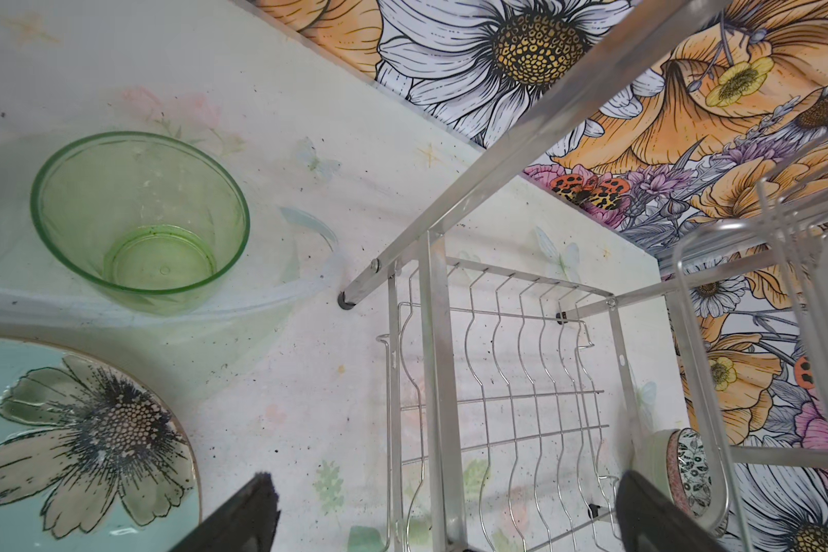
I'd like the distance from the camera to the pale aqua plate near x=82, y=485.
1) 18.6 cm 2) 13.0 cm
1
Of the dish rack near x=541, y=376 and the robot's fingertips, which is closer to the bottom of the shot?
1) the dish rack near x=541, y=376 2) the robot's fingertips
2
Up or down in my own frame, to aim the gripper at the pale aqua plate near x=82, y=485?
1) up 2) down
2
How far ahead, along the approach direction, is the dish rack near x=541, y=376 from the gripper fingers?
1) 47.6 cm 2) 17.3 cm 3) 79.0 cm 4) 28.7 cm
4
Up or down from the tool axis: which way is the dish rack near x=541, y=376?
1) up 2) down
2
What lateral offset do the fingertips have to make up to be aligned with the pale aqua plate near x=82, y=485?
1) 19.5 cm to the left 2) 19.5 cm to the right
1
